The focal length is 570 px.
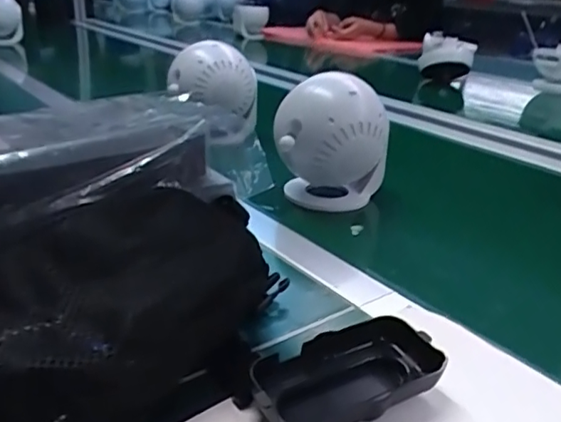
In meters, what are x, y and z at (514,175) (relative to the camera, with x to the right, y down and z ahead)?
(0.295, -0.044, 0.717)

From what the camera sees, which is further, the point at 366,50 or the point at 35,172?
the point at 366,50

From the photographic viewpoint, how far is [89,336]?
0.937ft

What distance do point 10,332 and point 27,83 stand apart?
987mm

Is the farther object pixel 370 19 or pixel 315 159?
pixel 370 19

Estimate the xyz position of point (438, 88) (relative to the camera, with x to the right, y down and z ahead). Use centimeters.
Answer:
(33.4, -26.0, 120.3)

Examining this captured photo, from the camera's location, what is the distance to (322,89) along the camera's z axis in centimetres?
53.7

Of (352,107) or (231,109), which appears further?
(231,109)

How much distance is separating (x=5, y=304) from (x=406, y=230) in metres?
0.548

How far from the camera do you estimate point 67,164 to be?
392mm

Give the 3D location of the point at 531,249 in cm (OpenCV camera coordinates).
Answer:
(34.3, 5.3, 77.5)

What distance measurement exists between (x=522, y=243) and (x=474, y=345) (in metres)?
0.464

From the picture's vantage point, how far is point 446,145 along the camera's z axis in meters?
0.673

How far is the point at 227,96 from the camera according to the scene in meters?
0.715

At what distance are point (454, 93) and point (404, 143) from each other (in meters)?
0.638

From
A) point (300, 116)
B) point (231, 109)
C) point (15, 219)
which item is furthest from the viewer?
point (231, 109)

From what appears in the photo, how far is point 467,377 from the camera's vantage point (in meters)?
0.338

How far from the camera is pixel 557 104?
1196 mm

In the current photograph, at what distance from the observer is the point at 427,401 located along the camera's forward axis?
317 millimetres

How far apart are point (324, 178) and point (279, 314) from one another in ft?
0.650

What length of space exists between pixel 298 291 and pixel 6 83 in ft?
2.812

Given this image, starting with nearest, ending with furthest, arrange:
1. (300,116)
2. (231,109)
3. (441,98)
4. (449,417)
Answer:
(449,417), (300,116), (231,109), (441,98)

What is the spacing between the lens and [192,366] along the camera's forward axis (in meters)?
0.336
